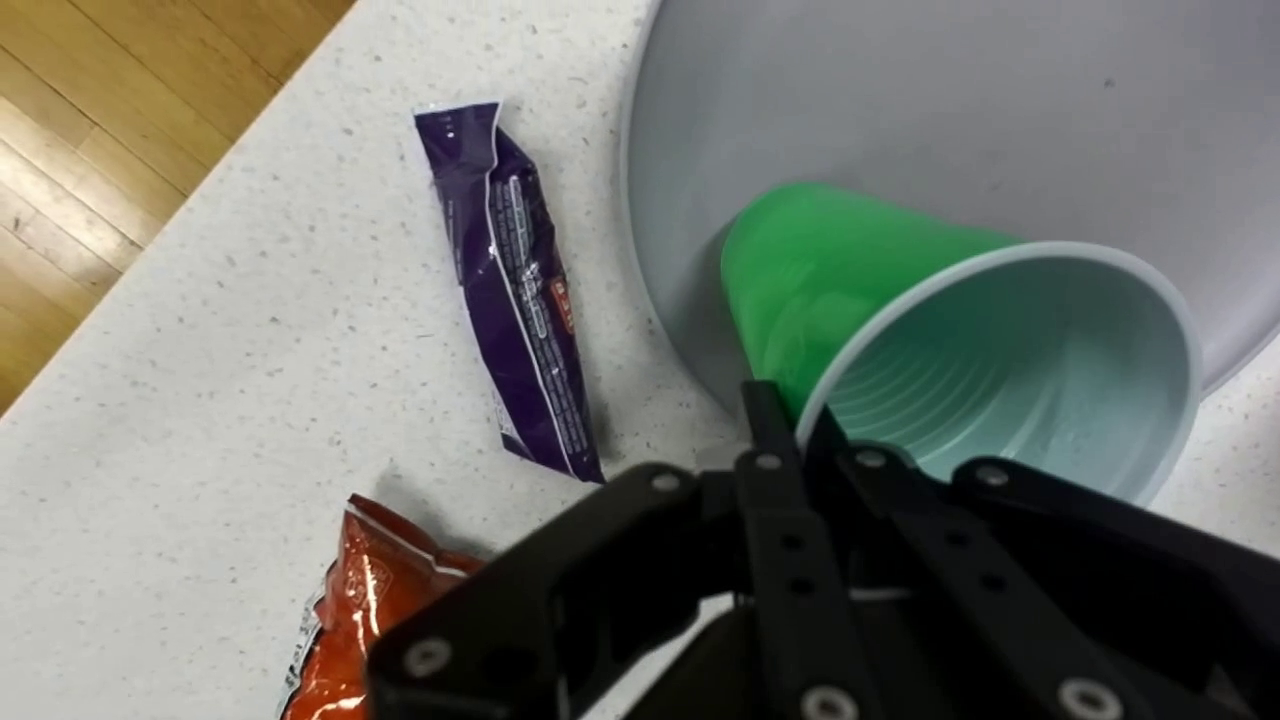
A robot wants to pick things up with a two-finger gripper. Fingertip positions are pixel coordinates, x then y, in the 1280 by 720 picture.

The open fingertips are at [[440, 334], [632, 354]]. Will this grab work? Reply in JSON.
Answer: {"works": true}

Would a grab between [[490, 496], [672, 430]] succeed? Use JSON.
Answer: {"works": false, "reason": "slips"}

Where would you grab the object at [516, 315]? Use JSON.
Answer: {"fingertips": [[455, 315], [601, 290]]}

